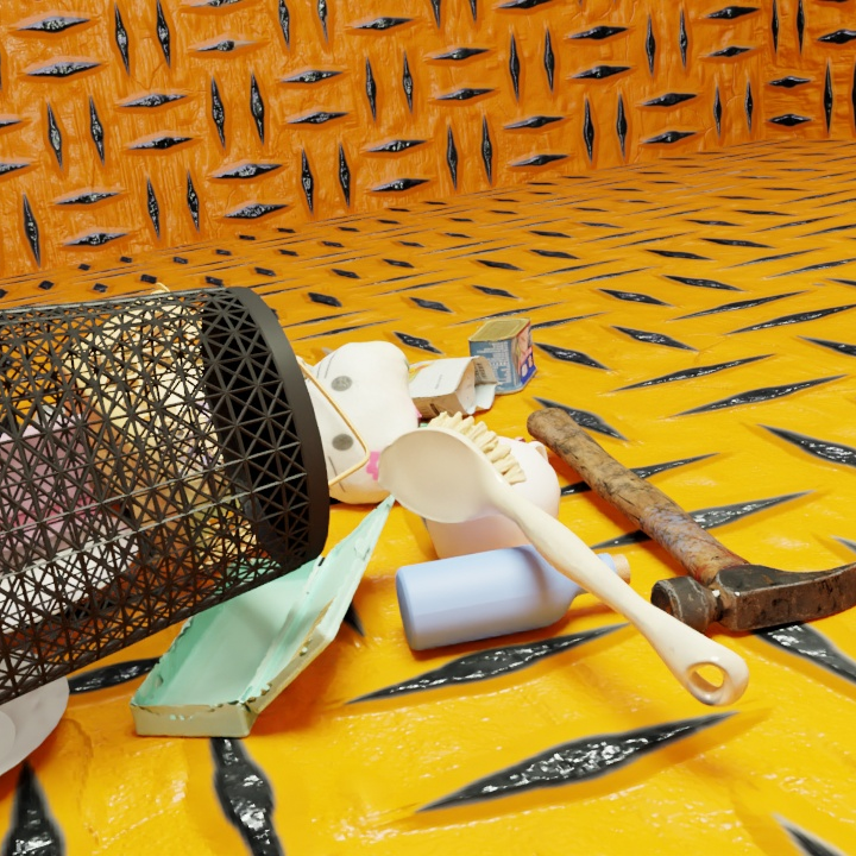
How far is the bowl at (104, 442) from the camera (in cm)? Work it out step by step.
Opposite edges: (32, 416), (189, 473)
Actual size: about 14.3 cm
Size in pixels = sqrt((189 - 32)^2 + (473 - 416)^2) = 167 px
Focal length: about 1090 px
Depth = focal length * actual size / size in pixels = 1090 * 14.3 / 167 = 93.3 cm
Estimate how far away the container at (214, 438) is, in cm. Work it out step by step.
Opposite edges: (199, 291), (199, 554)
Actual size: about 19.0 cm
Size in pixels = 554 - 291 = 263 px
Depth = focal length * actual size / size in pixels = 1090 * 19.0 / 263 = 78.7 cm
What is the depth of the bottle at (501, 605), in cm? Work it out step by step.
Opposite edges: (403, 624), (582, 590)
Actual size: about 10.4 cm
Size in pixels = sqrt((582 - 403)^2 + (624 - 590)^2) = 182 px
Depth = focal length * actual size / size in pixels = 1090 * 10.4 / 182 = 62.3 cm
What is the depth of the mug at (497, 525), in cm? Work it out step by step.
Opposite edges: (541, 443), (437, 558)
Actual size: about 10.3 cm
Size in pixels = sqrt((541 - 437)^2 + (558 - 443)^2) = 155 px
Depth = focal length * actual size / size in pixels = 1090 * 10.3 / 155 = 72.4 cm
